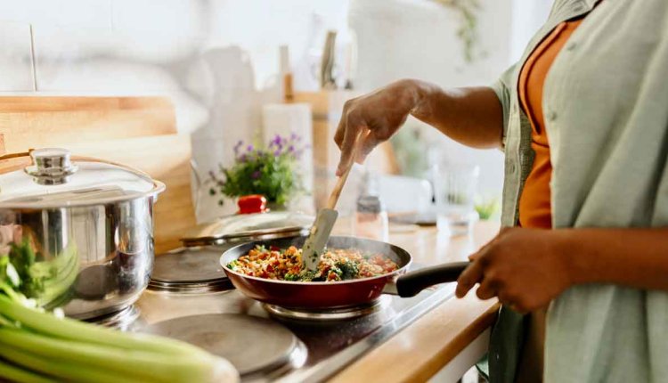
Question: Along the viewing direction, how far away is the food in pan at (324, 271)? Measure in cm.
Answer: 121.9

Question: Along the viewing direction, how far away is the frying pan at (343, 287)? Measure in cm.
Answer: 114.0

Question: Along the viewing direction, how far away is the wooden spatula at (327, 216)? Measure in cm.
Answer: 124.5

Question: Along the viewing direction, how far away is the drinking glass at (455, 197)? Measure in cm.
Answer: 177.2

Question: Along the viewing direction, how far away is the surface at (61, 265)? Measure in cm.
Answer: 105.9

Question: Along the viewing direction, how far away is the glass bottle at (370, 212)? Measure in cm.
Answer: 160.1

